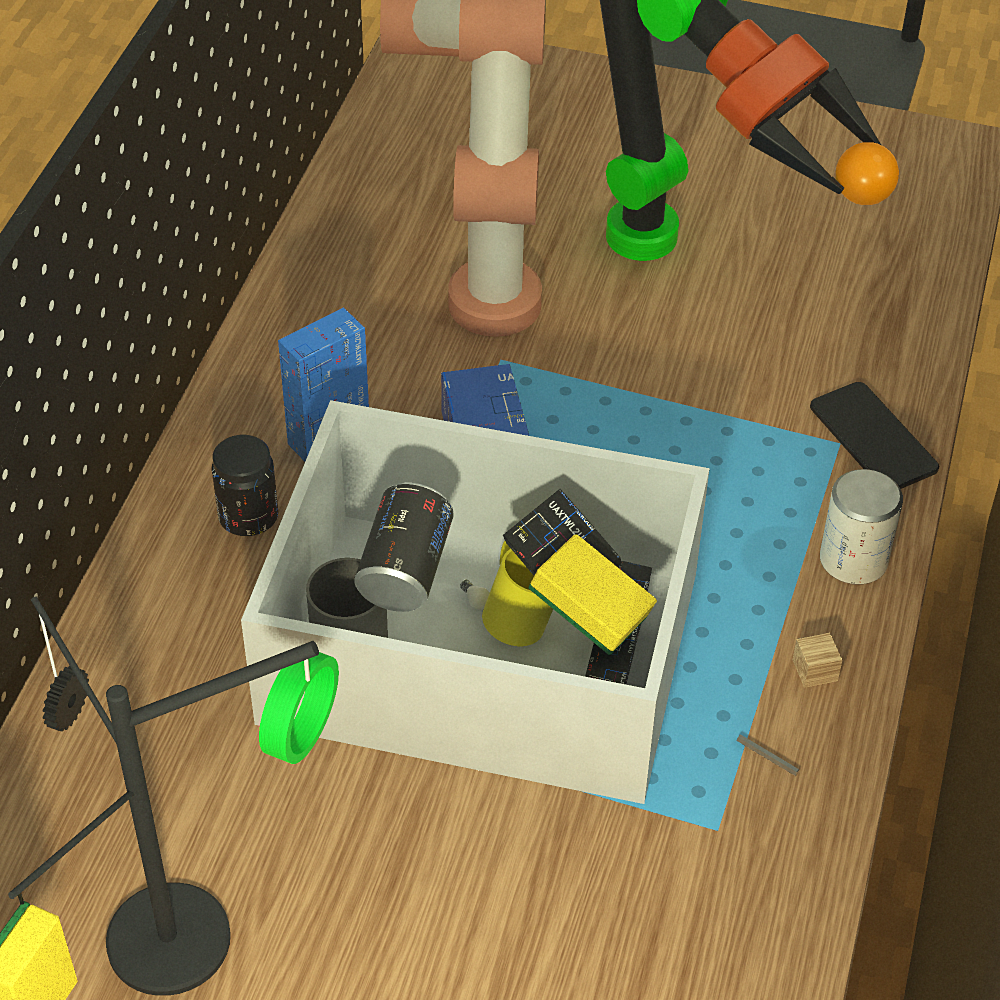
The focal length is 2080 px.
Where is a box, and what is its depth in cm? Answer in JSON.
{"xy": [321, 374], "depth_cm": 225.6}
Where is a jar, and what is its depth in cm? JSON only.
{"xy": [244, 485], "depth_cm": 220.6}
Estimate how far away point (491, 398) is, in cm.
232.2
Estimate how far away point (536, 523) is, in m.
2.099
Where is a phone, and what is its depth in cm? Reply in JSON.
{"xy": [874, 434], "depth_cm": 237.2}
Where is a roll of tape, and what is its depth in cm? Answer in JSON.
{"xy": [311, 714], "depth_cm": 173.6}
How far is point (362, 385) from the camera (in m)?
2.314
